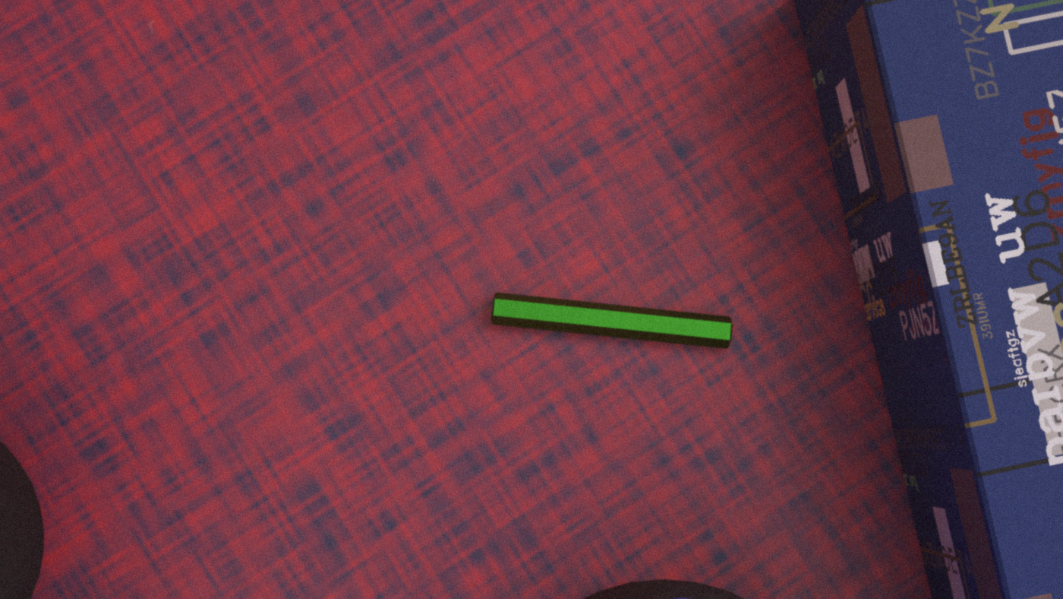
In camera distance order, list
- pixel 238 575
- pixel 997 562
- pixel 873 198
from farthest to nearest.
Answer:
pixel 238 575, pixel 873 198, pixel 997 562

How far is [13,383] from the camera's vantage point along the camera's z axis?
13.30 inches

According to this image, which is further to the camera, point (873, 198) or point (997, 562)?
point (873, 198)

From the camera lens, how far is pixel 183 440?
0.337 m

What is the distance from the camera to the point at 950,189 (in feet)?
0.934

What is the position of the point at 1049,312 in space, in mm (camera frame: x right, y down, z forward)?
(104, 3, 282)

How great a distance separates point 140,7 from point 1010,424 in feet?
0.740

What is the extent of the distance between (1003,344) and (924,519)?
0.060 meters

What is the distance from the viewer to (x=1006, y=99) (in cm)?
28.7

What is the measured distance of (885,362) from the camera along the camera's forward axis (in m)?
0.330

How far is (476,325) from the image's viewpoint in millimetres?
340

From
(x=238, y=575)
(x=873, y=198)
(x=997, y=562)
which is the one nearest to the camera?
(x=997, y=562)

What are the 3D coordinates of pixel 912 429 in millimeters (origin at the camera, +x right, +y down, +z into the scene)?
(87, 30, 319)

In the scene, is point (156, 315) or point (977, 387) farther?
point (156, 315)

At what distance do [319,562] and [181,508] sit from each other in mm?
36

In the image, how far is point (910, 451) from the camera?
0.324 metres

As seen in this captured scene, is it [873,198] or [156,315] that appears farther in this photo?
[156,315]

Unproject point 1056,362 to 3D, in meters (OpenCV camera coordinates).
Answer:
(0.105, 0.013, 0.281)

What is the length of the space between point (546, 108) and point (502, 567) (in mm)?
112

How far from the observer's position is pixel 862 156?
1.033 feet

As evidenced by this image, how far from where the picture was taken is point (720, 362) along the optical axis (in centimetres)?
33.9

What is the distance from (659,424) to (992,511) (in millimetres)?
86
